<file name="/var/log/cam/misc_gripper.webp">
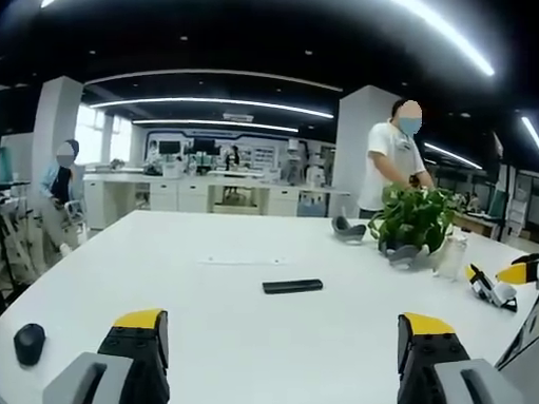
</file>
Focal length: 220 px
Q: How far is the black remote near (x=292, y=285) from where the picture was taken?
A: 0.51 metres
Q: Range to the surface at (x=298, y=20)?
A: 1.35 metres
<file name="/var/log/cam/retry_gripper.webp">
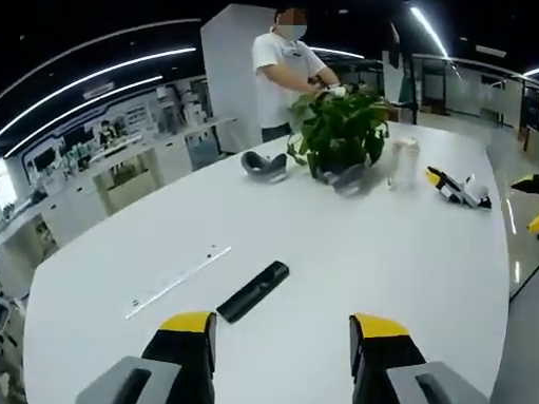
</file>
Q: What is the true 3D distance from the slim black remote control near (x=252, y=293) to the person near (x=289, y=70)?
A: 1.19 metres
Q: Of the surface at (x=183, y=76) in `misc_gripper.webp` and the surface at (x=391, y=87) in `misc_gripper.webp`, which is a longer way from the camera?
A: the surface at (x=183, y=76) in `misc_gripper.webp`
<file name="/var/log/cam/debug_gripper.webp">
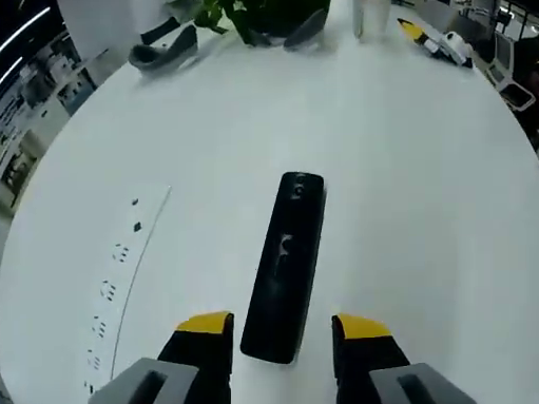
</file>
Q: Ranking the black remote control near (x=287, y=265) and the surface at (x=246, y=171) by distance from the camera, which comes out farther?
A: the surface at (x=246, y=171)
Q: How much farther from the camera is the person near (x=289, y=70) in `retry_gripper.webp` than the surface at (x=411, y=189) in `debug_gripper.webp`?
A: 0.93 metres
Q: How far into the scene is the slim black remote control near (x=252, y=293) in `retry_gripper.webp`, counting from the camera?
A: 0.36 metres
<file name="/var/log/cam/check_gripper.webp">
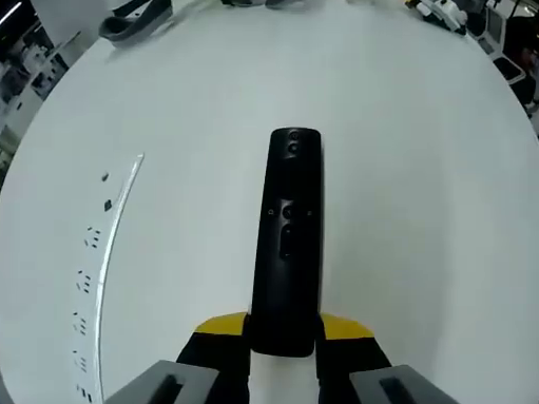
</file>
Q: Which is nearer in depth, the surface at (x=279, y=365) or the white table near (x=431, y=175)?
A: the surface at (x=279, y=365)
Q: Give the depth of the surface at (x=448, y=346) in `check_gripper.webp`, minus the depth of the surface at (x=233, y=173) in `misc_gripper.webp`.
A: -3.54 metres
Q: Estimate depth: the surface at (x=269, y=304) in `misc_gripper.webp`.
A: 0.43 metres
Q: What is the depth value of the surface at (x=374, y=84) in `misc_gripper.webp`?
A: 2.17 metres
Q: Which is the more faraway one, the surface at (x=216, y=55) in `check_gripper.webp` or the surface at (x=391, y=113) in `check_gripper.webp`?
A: the surface at (x=216, y=55) in `check_gripper.webp`
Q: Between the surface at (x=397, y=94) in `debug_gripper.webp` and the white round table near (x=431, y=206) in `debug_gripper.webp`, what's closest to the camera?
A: the white round table near (x=431, y=206) in `debug_gripper.webp`
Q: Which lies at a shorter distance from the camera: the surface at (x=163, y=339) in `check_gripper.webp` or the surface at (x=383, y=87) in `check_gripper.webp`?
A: the surface at (x=163, y=339) in `check_gripper.webp`
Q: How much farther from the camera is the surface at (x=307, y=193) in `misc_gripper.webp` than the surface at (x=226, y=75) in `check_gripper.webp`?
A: 2.39 metres
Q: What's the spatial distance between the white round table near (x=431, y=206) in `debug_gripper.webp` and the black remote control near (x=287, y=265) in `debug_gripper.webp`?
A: 0.14 metres
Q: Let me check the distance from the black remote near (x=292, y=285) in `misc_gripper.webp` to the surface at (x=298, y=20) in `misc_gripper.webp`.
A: 1.87 metres
